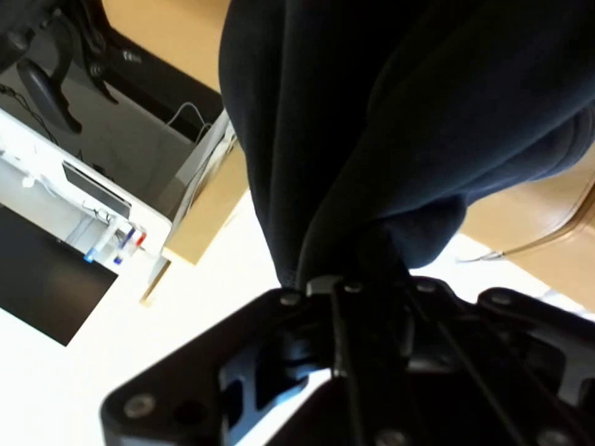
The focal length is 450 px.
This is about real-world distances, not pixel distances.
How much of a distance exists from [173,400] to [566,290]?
622 mm

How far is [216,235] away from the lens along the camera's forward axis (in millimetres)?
765

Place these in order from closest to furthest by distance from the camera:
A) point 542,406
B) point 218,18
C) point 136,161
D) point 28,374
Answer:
point 542,406 < point 218,18 < point 28,374 < point 136,161

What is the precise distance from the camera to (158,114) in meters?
2.532

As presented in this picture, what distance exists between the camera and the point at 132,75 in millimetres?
2257

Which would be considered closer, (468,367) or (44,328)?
(468,367)

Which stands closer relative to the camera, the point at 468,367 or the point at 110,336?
the point at 468,367

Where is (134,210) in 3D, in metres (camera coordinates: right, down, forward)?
(-0.640, -0.050, 1.761)

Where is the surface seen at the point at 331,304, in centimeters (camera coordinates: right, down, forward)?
(0.9, 2.2, 12.2)

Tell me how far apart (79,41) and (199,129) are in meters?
1.308

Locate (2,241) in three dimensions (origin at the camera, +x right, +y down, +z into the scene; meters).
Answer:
(-1.293, 0.083, 1.952)

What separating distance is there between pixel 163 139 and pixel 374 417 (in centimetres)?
262.9

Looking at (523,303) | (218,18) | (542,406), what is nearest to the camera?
(542,406)

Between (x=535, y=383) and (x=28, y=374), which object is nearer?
(x=535, y=383)

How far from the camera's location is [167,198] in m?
2.172

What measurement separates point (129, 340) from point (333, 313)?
2.177m

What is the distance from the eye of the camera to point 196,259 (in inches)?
29.42

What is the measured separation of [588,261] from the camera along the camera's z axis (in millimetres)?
516

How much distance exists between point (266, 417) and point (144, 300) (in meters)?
2.173

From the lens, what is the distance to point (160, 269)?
87.06 inches

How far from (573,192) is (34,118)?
5.908 ft

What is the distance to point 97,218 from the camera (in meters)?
2.090

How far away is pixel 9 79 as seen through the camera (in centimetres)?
181.2
